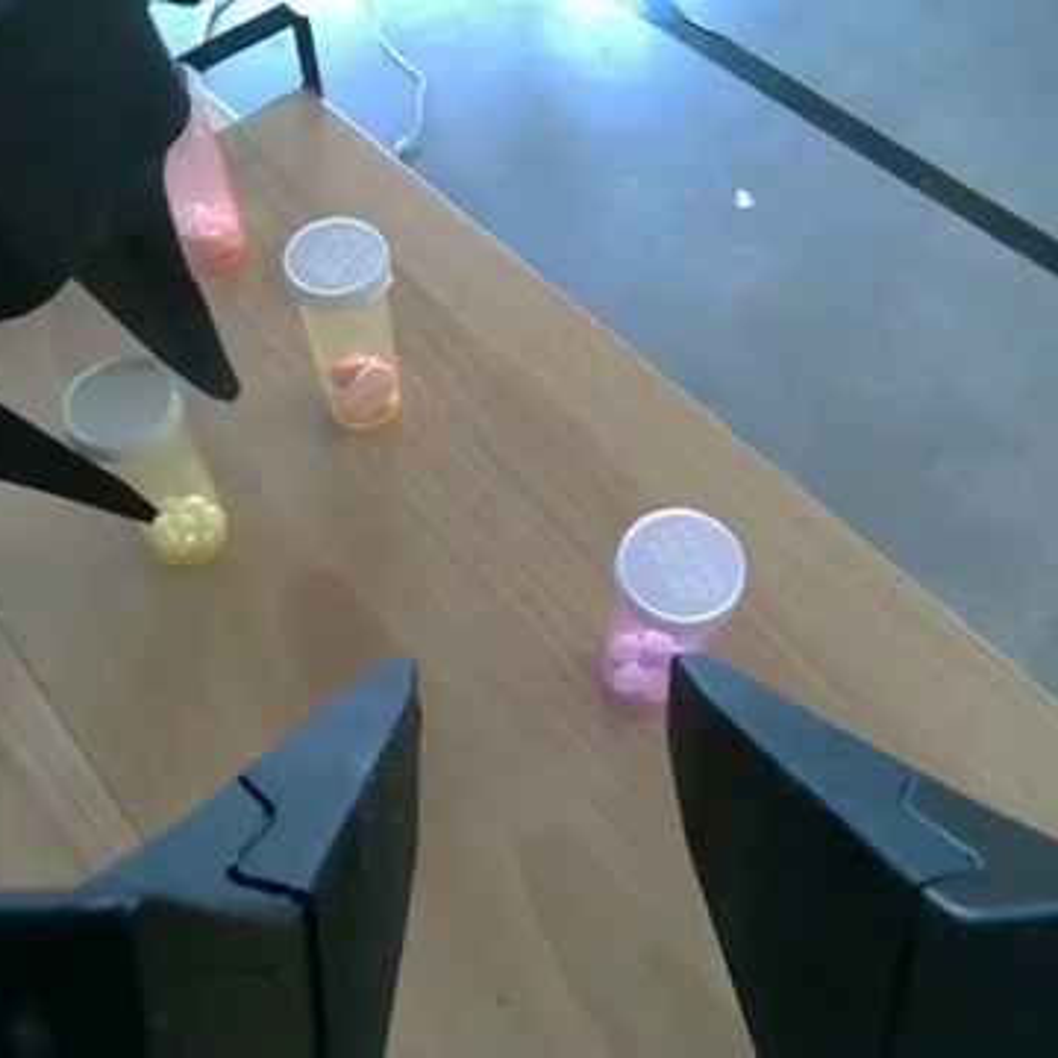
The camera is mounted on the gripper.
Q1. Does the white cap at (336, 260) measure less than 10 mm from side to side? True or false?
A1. False

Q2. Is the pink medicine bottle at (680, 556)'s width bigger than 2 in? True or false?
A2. False

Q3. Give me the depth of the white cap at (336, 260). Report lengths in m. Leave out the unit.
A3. 0.241

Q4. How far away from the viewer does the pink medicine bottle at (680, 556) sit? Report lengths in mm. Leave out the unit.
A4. 198

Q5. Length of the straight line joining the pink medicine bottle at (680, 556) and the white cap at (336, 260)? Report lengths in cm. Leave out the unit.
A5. 11.5

